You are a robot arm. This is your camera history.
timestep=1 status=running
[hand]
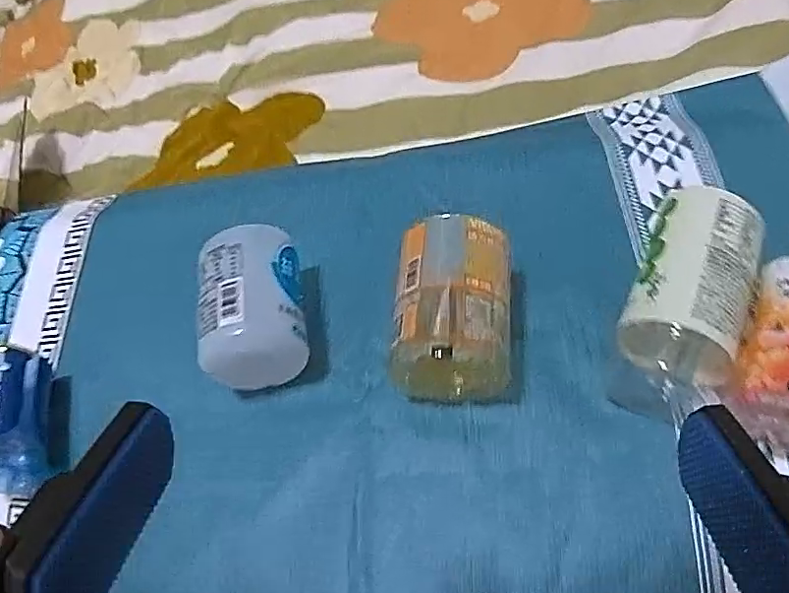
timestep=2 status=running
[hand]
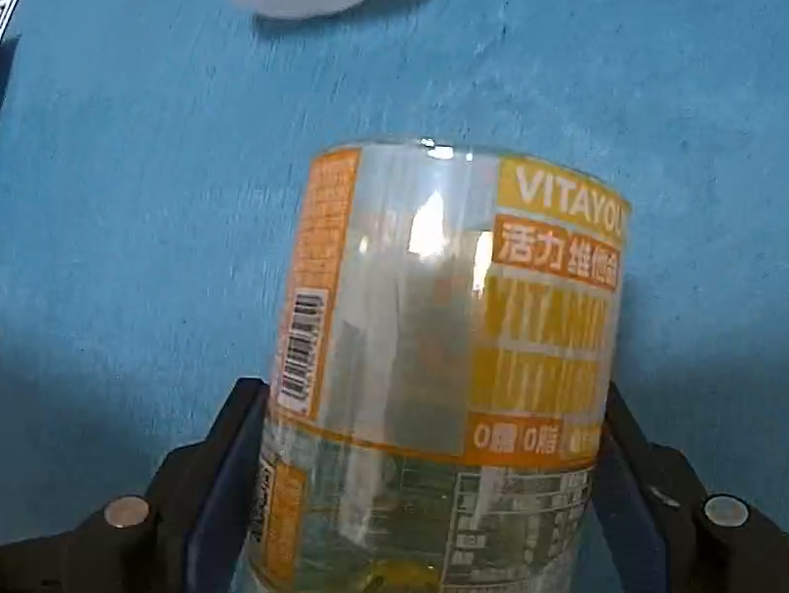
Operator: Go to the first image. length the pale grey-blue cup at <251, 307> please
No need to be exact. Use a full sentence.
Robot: In the real world, the longest dimension of the pale grey-blue cup at <251, 307> is about 0.09 metres.
